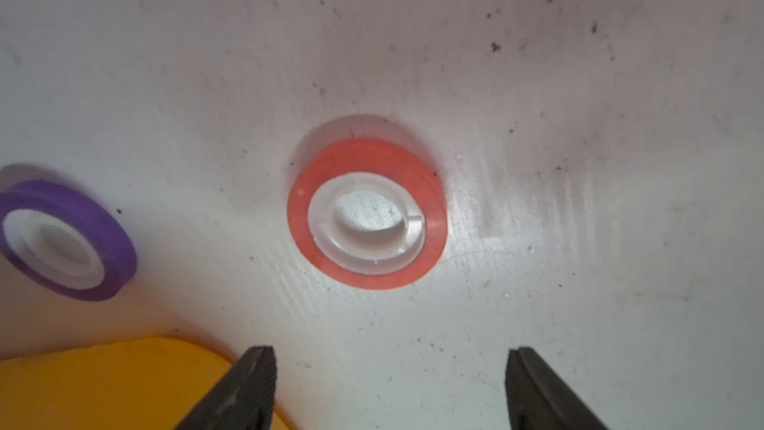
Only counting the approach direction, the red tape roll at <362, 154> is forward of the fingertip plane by 3.3 centimeters.
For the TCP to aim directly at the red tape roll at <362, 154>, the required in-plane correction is 1.3 centimeters left and 4.9 centimeters up.
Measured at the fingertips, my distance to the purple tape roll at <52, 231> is 15.8 centimeters.
